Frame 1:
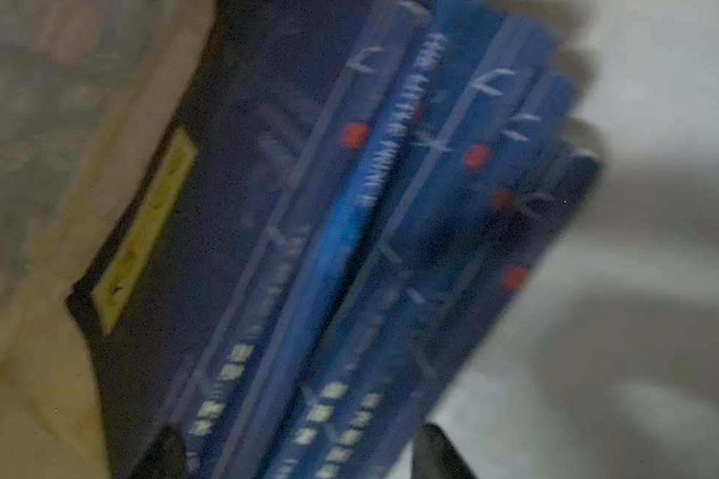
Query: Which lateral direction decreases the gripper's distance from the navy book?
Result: Left
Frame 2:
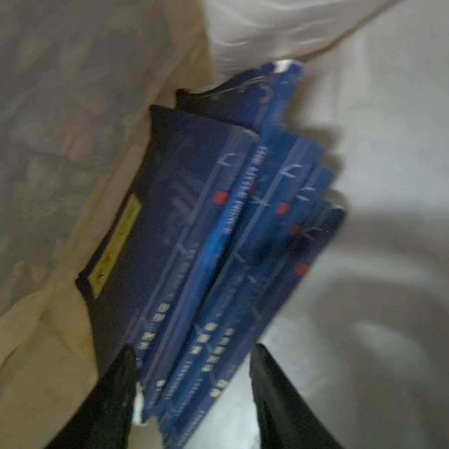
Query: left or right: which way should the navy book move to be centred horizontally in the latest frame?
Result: Right
